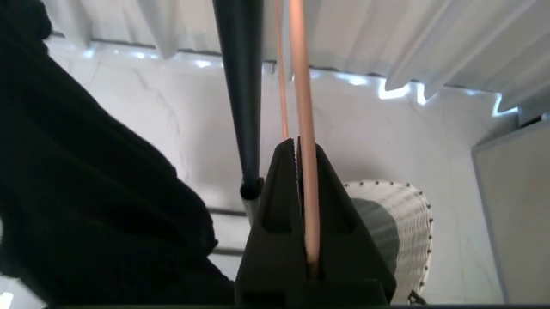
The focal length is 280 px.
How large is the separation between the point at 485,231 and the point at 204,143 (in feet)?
3.865

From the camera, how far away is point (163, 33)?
1.155 m

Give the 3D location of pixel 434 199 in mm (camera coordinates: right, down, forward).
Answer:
(654, 175, 1124)

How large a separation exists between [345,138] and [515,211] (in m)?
0.663

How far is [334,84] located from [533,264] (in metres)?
0.973

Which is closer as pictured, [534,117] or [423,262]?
[423,262]

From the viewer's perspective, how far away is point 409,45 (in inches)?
42.06

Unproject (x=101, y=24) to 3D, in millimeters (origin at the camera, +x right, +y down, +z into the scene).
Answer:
(-747, -577, 1206)

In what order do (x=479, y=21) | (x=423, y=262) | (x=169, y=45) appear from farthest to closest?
(x=169, y=45)
(x=479, y=21)
(x=423, y=262)

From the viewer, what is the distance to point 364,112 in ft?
4.054

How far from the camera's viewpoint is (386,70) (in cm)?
123.7

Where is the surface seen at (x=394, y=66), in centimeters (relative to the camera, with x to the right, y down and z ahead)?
(52.3, -38.6, 119.1)

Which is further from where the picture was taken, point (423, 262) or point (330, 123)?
point (330, 123)

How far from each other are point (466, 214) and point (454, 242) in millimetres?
132

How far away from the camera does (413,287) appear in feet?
1.978

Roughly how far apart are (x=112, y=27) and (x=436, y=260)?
164.3cm

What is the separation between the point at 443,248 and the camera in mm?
1060

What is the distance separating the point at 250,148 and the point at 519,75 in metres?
1.441

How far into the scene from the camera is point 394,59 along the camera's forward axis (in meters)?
1.164

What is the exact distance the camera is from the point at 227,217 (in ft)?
3.445

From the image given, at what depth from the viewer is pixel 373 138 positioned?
3.919 feet

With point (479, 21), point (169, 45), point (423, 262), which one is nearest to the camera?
point (423, 262)

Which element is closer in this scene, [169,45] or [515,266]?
[515,266]
